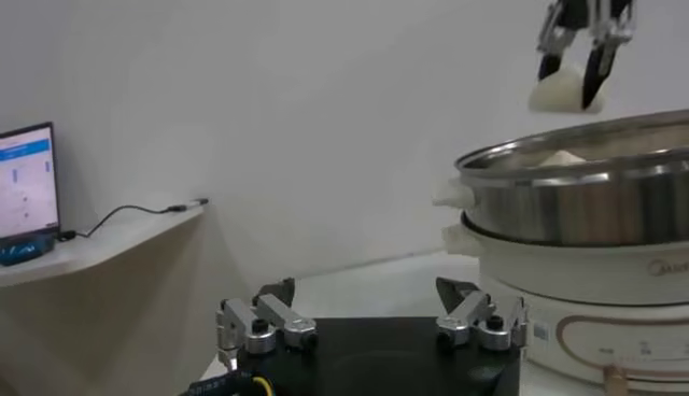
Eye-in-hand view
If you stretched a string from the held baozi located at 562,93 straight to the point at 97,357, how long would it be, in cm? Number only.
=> 113.4
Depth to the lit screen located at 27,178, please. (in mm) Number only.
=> 754
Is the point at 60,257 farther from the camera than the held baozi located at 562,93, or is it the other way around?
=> point at 60,257
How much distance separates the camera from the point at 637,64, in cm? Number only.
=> 66.1
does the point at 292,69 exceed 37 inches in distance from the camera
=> No.
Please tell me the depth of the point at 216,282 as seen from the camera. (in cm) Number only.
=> 82.1
